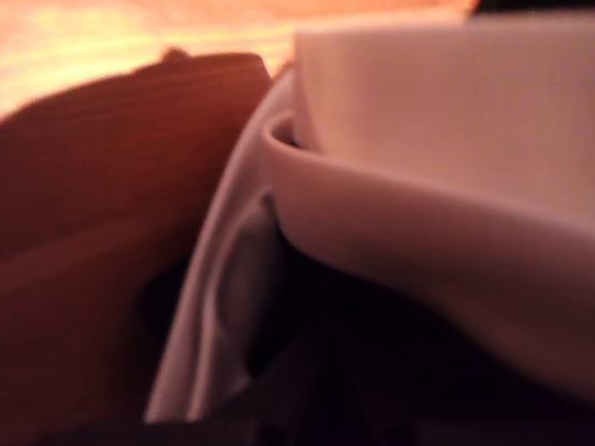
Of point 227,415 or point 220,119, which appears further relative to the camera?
point 220,119

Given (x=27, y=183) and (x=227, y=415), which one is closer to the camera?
(x=227, y=415)

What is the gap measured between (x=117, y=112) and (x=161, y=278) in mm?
48

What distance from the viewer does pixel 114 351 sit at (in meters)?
0.137

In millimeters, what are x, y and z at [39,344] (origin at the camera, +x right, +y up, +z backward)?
(-63, -30, -125)

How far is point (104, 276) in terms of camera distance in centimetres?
13.4

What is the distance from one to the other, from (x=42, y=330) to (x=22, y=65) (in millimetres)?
64

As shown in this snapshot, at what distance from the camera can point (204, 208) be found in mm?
153

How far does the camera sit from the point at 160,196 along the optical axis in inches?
5.68

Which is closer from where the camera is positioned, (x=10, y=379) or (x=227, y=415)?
(x=227, y=415)

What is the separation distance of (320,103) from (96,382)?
0.093 m

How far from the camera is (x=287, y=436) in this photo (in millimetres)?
75

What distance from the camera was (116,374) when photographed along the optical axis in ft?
0.450

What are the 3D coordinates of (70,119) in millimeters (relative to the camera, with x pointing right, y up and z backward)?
(-57, 26, -128)

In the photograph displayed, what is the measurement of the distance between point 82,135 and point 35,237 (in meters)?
0.028

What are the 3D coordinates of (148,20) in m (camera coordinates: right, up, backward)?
(-0.042, 0.057, -0.142)

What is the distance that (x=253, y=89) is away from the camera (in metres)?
0.165

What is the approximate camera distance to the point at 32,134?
123 mm

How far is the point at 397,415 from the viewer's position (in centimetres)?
7.9
